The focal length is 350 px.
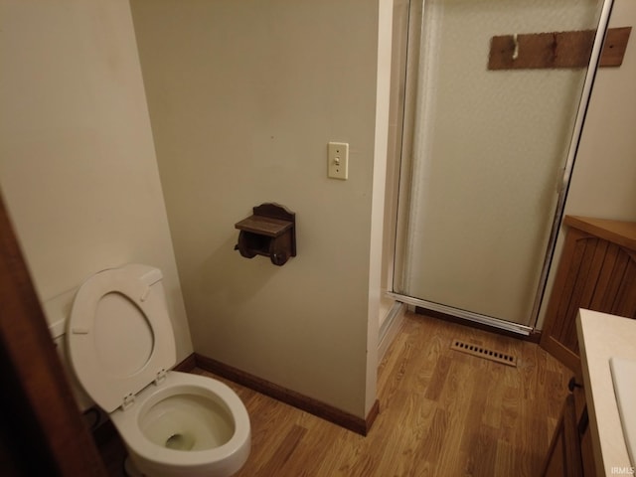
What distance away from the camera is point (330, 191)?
1.25 m

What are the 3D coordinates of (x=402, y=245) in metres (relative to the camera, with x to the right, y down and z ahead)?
(0.54, 0.05, 2.27)

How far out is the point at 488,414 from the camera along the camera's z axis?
1.68 metres

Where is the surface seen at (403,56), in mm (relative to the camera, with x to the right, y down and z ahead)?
(448, -950, 1849)

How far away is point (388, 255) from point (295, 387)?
0.99 meters

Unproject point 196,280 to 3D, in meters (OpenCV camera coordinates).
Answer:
(-0.60, 0.21, 1.75)

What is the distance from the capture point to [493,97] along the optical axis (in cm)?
178

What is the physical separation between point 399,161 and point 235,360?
4.70 ft

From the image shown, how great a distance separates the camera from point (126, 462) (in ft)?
4.70

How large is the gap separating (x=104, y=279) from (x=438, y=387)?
5.35 ft

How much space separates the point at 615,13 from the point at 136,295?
2241 mm

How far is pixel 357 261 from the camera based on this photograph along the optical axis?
4.26 ft

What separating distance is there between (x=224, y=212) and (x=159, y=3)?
31.4 inches

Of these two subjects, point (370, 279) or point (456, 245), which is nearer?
point (370, 279)

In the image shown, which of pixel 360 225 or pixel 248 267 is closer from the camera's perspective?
pixel 360 225

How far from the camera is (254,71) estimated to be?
1.23m

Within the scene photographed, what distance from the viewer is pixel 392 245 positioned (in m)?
2.25

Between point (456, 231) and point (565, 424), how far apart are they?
128 centimetres

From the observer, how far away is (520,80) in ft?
5.61

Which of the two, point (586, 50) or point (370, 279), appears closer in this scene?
point (370, 279)

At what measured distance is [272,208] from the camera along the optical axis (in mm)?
1370

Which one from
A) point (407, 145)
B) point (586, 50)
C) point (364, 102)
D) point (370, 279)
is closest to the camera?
point (364, 102)

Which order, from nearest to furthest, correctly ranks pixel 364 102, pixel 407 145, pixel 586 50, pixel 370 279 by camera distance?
pixel 364 102
pixel 370 279
pixel 586 50
pixel 407 145
